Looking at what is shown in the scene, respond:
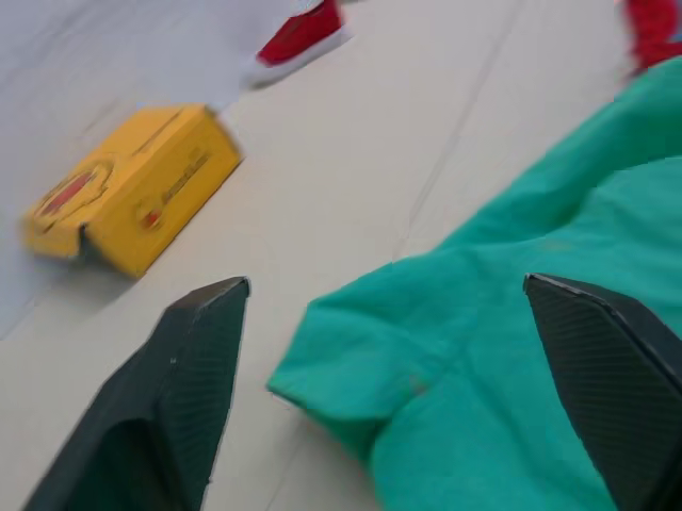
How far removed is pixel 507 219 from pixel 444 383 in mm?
124

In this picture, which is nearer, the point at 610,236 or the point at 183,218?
the point at 610,236

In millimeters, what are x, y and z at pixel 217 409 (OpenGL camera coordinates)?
(-23, -29, -78)

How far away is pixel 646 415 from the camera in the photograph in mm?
64

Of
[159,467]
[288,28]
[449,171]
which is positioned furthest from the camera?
[288,28]

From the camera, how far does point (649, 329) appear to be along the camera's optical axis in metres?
0.067

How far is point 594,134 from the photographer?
0.256 metres

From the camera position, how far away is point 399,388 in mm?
193

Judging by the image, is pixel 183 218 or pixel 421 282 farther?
pixel 183 218

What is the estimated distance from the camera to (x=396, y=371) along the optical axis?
19.7cm

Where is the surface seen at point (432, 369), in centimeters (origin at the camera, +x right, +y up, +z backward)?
(4.3, -5.5, -19.9)

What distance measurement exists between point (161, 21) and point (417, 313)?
0.541 meters

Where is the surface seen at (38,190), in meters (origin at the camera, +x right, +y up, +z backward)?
(-0.352, 0.075, -0.482)

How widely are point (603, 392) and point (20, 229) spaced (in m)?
0.578

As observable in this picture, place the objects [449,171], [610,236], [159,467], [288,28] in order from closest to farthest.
[159,467] → [610,236] → [449,171] → [288,28]

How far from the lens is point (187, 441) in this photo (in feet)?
0.216

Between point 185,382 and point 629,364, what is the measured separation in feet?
0.232

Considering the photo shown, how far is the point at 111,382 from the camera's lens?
0.208ft

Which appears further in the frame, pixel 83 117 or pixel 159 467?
pixel 83 117

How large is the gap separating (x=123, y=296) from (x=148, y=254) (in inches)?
2.02

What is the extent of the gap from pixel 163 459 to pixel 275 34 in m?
0.696

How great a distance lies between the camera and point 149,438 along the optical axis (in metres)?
0.059

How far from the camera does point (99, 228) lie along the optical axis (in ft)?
1.298
